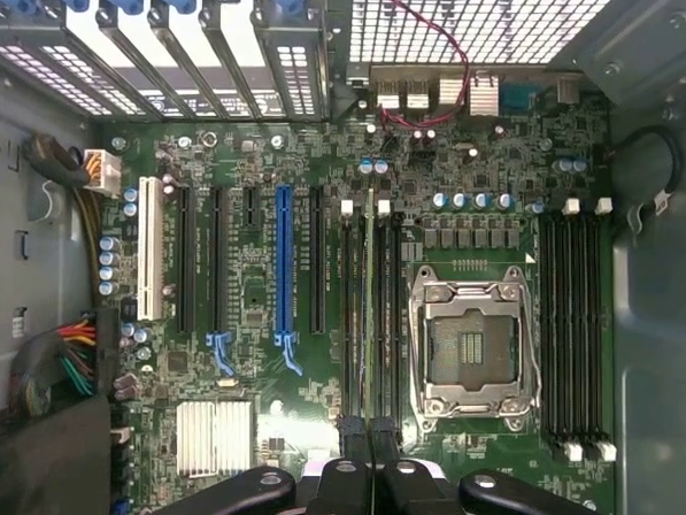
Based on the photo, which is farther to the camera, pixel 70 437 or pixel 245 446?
pixel 245 446

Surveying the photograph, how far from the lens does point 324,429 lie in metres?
0.279

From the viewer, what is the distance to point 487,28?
0.217 meters

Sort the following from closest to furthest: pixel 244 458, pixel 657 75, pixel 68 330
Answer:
pixel 657 75 → pixel 68 330 → pixel 244 458

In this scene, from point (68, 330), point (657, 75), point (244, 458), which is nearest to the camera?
point (657, 75)

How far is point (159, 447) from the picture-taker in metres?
0.278

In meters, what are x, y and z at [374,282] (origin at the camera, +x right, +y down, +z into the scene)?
(0.019, 0.015, 0.282)

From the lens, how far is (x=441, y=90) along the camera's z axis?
0.855 feet

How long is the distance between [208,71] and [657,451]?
313 mm

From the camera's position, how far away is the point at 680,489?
9.06 inches

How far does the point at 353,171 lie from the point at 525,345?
0.154 meters

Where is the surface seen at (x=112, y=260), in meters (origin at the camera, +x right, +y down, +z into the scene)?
(-0.141, 0.002, 0.275)

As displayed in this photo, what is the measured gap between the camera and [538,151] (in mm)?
289

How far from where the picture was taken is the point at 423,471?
3.91 inches

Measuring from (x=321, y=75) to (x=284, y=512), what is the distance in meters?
0.195

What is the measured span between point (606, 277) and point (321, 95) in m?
0.209

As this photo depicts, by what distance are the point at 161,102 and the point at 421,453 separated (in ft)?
0.858

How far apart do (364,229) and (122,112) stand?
16.2 centimetres

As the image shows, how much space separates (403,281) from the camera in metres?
0.283

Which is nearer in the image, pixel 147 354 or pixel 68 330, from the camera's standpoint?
pixel 68 330

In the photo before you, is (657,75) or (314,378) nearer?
(657,75)

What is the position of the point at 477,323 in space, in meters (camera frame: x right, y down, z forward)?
(0.083, 0.041, 0.280)

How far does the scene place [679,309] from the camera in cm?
23.3
